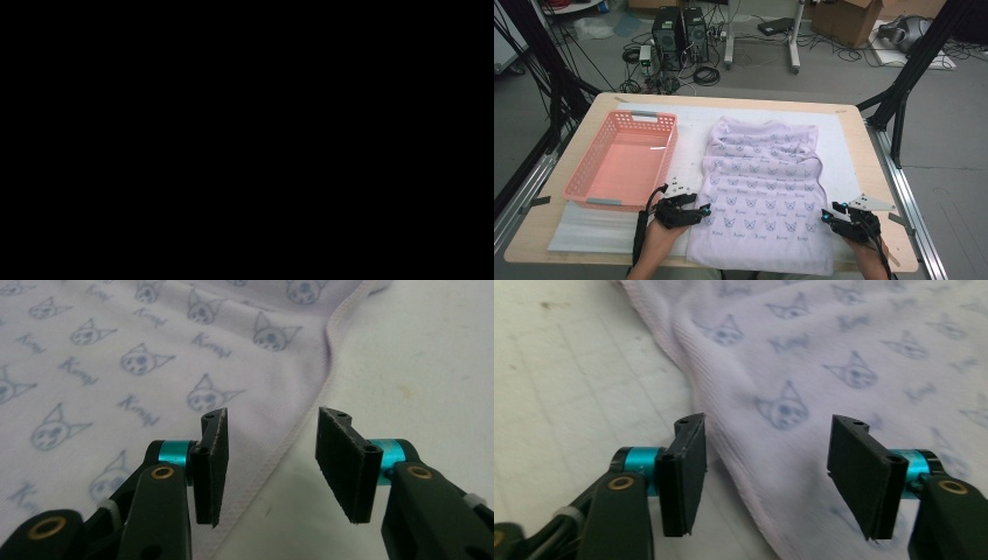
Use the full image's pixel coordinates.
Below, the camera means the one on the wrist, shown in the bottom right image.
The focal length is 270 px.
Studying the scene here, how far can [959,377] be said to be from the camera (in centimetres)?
17.1

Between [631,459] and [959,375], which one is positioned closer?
[631,459]

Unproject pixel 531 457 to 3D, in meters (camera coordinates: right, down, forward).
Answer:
(-0.079, 0.014, 0.099)

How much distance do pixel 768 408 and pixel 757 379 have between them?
0.056ft

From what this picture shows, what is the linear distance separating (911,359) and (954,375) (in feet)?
0.100

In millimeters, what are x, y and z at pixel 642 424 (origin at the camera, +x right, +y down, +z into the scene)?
(-42, 2, 114)

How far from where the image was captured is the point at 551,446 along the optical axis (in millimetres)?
102

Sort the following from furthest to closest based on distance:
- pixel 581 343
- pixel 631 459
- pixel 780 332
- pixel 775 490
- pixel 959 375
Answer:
pixel 959 375
pixel 780 332
pixel 581 343
pixel 775 490
pixel 631 459

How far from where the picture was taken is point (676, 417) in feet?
0.390

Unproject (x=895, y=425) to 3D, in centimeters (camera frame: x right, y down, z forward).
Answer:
(8.2, 0.3, 13.9)

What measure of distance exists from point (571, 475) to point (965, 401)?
0.700 feet

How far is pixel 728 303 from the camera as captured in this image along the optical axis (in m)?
0.153

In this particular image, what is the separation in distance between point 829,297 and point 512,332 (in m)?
0.183

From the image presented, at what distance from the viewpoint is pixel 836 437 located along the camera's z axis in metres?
0.092

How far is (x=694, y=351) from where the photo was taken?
0.420 feet

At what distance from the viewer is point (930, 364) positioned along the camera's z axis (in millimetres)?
172

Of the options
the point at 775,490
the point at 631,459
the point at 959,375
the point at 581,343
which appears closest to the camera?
the point at 631,459

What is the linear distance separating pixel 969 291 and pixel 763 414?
0.262 metres

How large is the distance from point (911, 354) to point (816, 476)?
13.1 centimetres

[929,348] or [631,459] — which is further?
[929,348]

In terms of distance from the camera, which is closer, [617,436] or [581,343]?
[617,436]

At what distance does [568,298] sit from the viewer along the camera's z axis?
14.6cm

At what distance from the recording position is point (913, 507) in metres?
0.099
